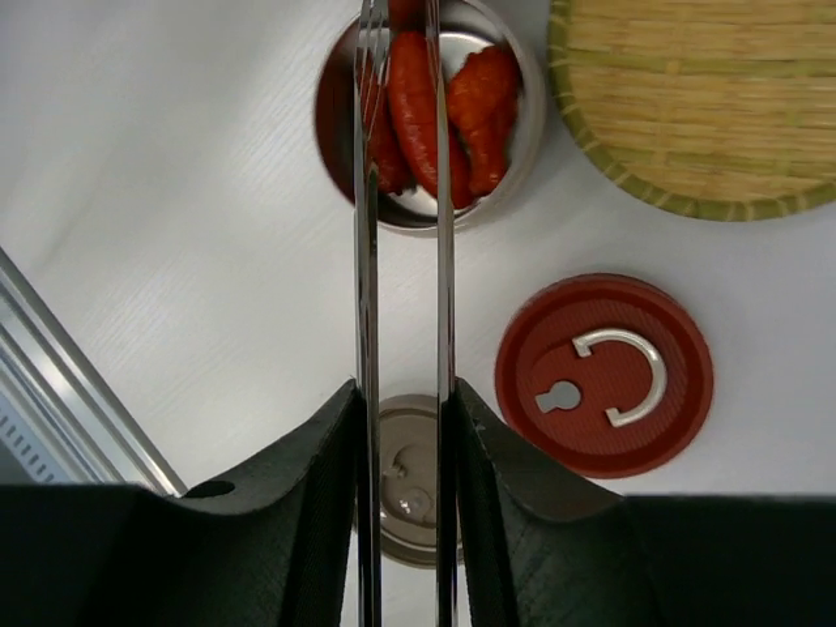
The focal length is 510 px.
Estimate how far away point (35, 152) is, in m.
0.382
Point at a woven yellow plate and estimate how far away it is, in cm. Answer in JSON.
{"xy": [698, 101], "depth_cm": 24.4}
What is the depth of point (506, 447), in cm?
9.4
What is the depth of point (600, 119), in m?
0.252
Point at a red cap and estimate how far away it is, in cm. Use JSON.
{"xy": [605, 379], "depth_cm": 27.9}
